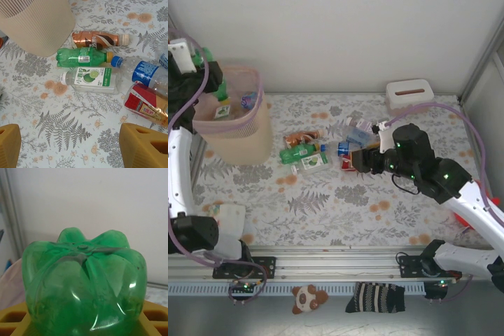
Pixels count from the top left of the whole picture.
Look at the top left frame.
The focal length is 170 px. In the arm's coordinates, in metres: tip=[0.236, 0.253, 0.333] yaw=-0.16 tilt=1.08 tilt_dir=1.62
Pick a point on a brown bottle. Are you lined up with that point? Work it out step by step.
Brown bottle: pixel (95, 39)
Spot straight below the gripper: (125, 167)
Error right in the picture ≈ -0.018 m
Error up in the picture ≈ 0.315 m
Picture right, in the arm's axes = (cos(yaw), sin(yaw)) = (cos(-0.16), sin(-0.16)) = (0.987, -0.159)
Picture up, in the arm's axes = (-sin(yaw), cos(yaw)) = (0.159, 0.987)
Move = error right * picture right + error up * picture up = -0.018 * (0.987, -0.159) + 0.315 * (0.159, 0.987) = (0.032, 0.314) m
New position = tip + move = (0.236, 0.253) + (0.032, 0.314) = (0.268, 0.567) m
Distance to move = sqrt(0.032^2 + 0.314^2) = 0.316 m
Lined up (within 0.02 m)? 0.316 >= 0.02, so no
